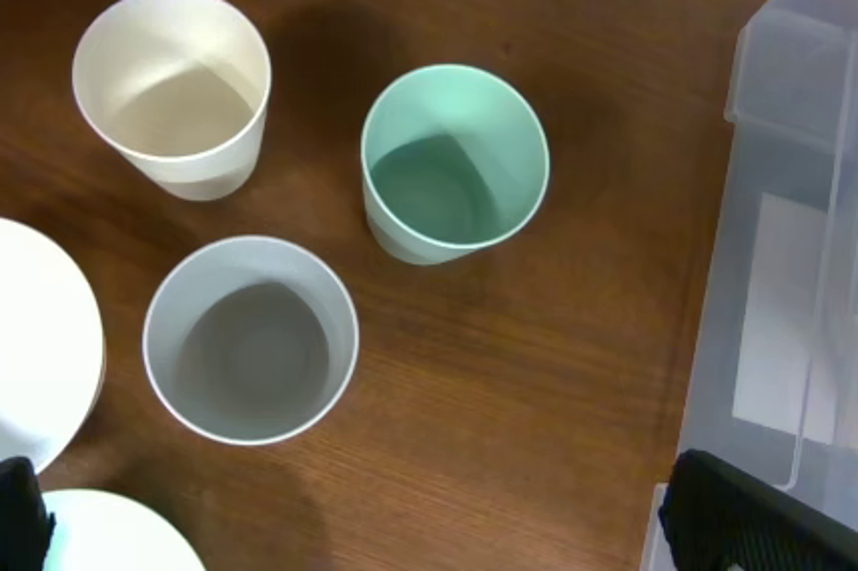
**Question:** Swinging the camera left or right: which one points it more away from the mint bowl at [131, 559]?
**Answer:** right

**Question:** If you scatter-plot the objects' pixel coordinates on matplotlib's default y-up axes without inverting them, which of the grey cup at [251, 339] or the cream cup at [175, 89] is plotted higher?
**Answer:** the grey cup

**Question:** Which of the grey cup at [251, 339] or the cream cup at [175, 89] leaves more empty space between itself and the top of the image?
**Answer:** the grey cup

